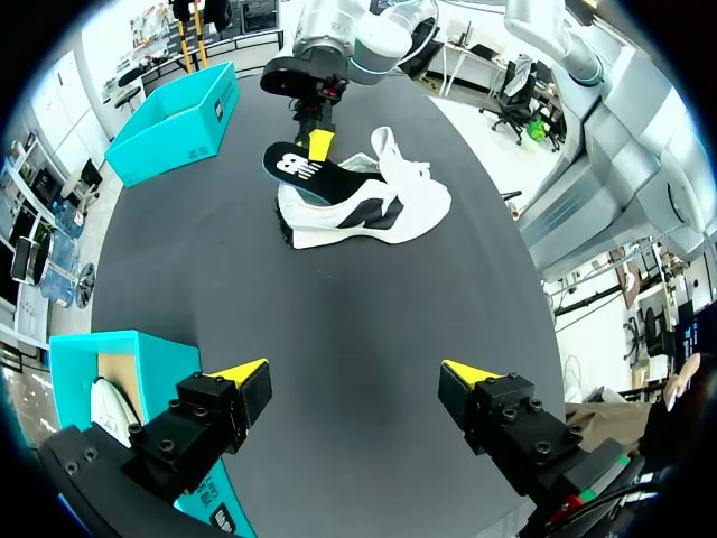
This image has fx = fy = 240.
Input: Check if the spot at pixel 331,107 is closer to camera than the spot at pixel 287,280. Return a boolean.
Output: True
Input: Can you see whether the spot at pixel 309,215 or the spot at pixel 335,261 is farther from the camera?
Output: The spot at pixel 335,261.
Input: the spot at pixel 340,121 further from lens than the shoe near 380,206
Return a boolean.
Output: True
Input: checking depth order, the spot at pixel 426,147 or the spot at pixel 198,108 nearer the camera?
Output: The spot at pixel 198,108.
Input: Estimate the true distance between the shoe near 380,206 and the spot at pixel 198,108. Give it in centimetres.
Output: Approx. 41.2 cm.
